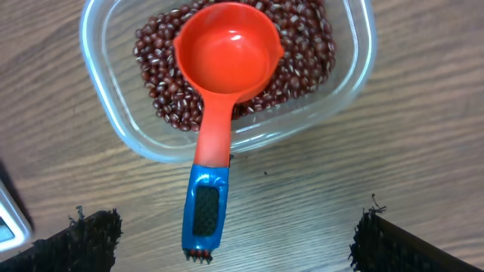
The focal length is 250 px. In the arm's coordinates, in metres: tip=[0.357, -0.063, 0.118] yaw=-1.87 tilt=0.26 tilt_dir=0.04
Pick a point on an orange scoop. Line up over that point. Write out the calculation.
Orange scoop: pixel (229, 51)
Going straight down, the gripper lands at: (252, 148)
Error right in the image ≈ -0.017 m
Error up in the image ≈ 0.078 m
Image right, in the arm's axes = (cos(yaw), sin(yaw)) = (cos(-1.87), sin(-1.87)) = (-0.295, -0.956)
Image up, in the arm's axes = (-sin(yaw), cos(yaw)) = (0.956, -0.295)
Move = error right × image right + error up × image up = -0.017 × (-0.295, -0.956) + 0.078 × (0.956, -0.295) = (0.080, -0.007) m
New position = tip + move = (0.357, -0.063) + (0.080, -0.007) = (0.437, -0.070) m
Length of the move = √(0.080² + (-0.007)²) = 0.080 m
Lined up before the move (within 0.02 m)? 0.080 ≥ 0.02, so no
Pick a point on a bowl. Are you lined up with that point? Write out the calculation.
Bowl: pixel (156, 139)
Going straight down, the gripper lands at: (252, 148)
Error right in the image ≈ -0.061 m
Error up in the image ≈ 0.019 m
Image right, in the arm's axes = (cos(yaw), sin(yaw)) = (cos(-1.87), sin(-1.87)) = (-0.295, -0.956)
Image up, in the arm's axes = (-sin(yaw), cos(yaw)) = (0.956, -0.295)
Move = error right × image right + error up × image up = -0.061 × (-0.295, -0.956) + 0.019 × (0.956, -0.295) = (0.036, 0.053) m
New position = tip + move = (0.357, -0.063) + (0.036, 0.053) = (0.393, -0.010) m
Length of the move = √(0.036² + 0.053²) = 0.064 m
Lined up (within 0.02 m)? 0.064 ≥ 0.02, so no
